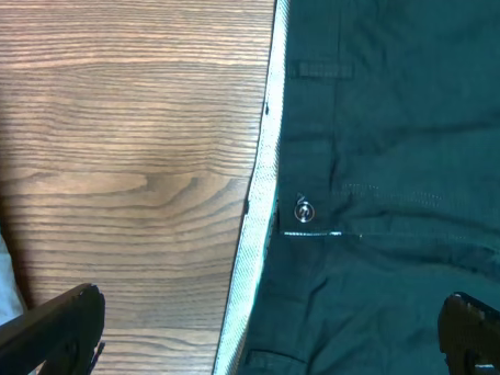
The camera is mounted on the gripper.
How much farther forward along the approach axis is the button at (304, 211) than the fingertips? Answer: 17.4 cm
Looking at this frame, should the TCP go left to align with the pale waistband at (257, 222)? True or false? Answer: true
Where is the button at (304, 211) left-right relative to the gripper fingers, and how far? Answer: right: 2.4 cm
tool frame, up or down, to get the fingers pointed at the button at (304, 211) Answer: down
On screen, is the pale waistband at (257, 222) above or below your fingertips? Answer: above
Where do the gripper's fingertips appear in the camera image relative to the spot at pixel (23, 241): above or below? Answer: below
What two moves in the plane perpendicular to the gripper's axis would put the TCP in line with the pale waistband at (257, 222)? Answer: left: 1.4 cm, down: 8.4 cm
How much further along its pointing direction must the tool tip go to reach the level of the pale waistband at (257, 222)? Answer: 17.0 cm
